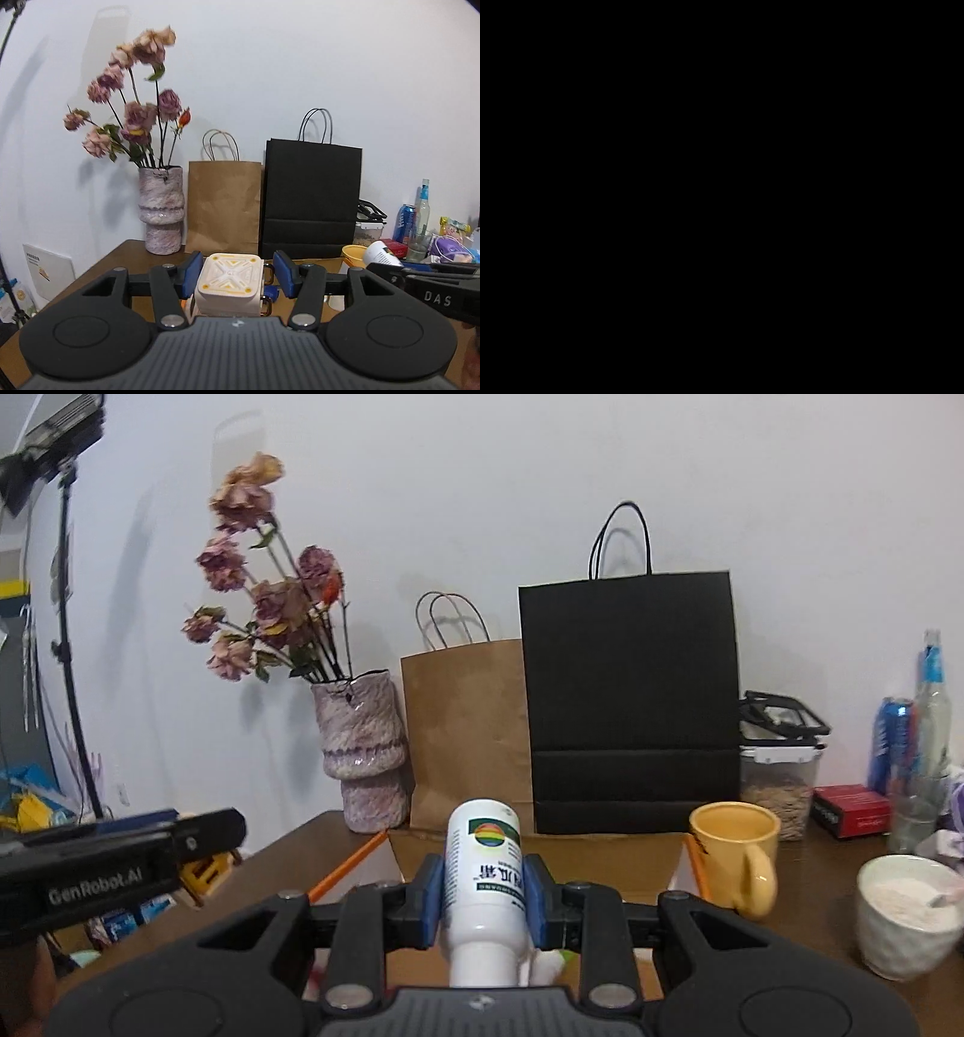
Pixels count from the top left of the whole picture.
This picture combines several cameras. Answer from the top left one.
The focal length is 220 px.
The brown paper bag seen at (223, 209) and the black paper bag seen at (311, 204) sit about 9.2 in from each other.
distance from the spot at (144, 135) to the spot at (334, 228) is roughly 20.7 in
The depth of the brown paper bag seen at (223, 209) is 23.9 in.
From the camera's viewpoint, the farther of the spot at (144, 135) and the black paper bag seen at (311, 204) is the black paper bag seen at (311, 204).
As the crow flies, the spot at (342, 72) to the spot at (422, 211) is 21.7 in.
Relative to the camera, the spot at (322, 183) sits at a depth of 21.3 in.
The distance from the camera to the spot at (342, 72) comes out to 22.8 in.
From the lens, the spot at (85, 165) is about 26.4 in away.
